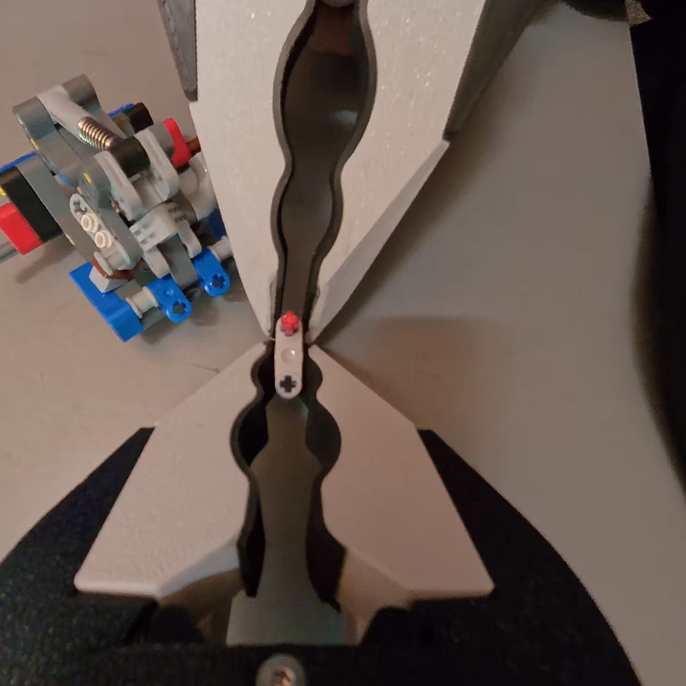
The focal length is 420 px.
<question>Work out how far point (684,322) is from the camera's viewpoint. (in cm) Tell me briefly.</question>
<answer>16.5 cm.</answer>
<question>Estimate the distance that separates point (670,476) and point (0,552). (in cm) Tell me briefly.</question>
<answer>About 24.0 cm apart.</answer>
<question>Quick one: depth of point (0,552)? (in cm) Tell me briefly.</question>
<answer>Depth: 12.0 cm.</answer>
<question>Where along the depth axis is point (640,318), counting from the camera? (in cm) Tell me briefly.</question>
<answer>Approximately 18.2 cm.</answer>
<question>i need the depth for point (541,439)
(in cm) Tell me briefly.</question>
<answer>Around 16.2 cm.</answer>
